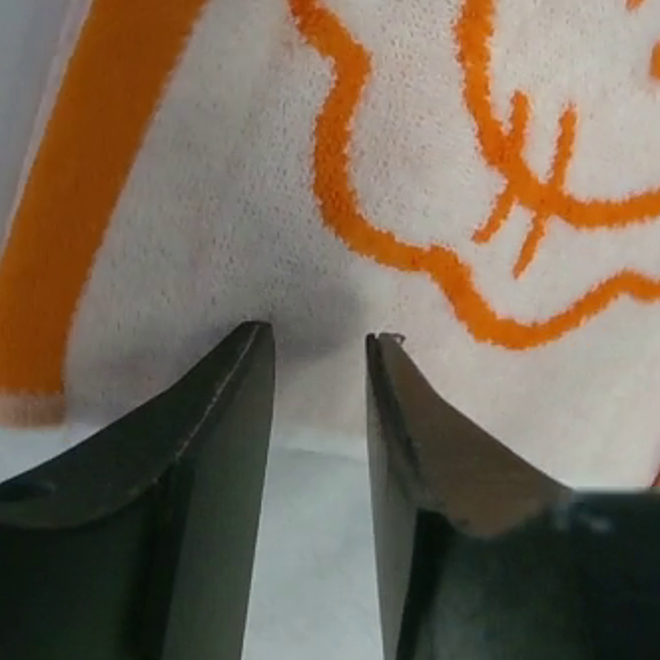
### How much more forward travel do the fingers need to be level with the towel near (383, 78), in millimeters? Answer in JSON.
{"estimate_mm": 31}

